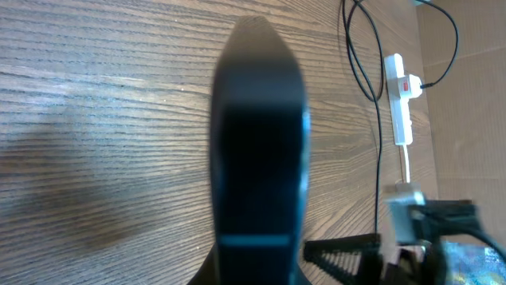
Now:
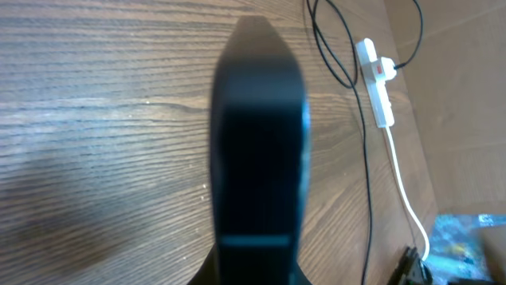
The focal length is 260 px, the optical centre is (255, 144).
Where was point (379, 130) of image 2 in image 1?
[396, 147]
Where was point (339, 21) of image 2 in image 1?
[372, 32]
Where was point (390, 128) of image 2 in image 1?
[408, 146]
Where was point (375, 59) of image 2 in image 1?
[402, 75]
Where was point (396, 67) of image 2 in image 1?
[423, 86]
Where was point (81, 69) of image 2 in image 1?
[126, 48]
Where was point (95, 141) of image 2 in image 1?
[129, 121]
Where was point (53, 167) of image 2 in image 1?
[89, 140]
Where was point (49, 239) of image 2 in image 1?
[77, 210]
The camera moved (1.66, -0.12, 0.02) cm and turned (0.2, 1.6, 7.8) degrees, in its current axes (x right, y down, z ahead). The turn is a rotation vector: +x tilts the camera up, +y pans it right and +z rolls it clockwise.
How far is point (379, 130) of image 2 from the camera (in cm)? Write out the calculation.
Match in image 1: (396, 147)
Lens distortion: small
With the camera's turn undone = (396, 147) rotated by (-0.2, -1.6, -7.8) degrees = (386, 129)
Parallax in x = 386 - 379 = 7 px, too small to triangulate
Estimated depth ≈ 60.1 cm
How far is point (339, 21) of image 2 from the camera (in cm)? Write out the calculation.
Match in image 1: (372, 32)
Lens distortion: small
With the camera's turn undone = (372, 32) rotated by (-0.2, -1.6, -7.8) degrees = (347, 20)
Parallax in x = 347 - 339 = 8 px, too small to triangulate
Estimated depth ≈ 55.4 cm
